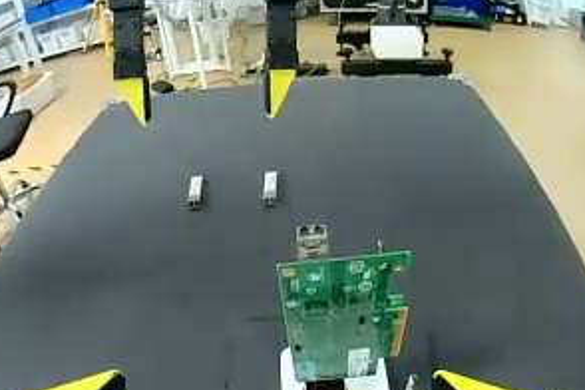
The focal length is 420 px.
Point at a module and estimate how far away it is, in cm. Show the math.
Position in the image: (345, 315)
Opposite edges: (286, 323), (407, 311)
Size in the image = sqrt((407 - 286)^2 + (323 - 311)^2) = 122 px
True size ≈ 6.7 cm
Depth = focal length * true size / size in the image = 420 * 6.7 / 122 = 23.1 cm
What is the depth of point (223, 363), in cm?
32.1
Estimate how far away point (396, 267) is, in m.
0.200
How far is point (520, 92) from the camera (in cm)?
225.5
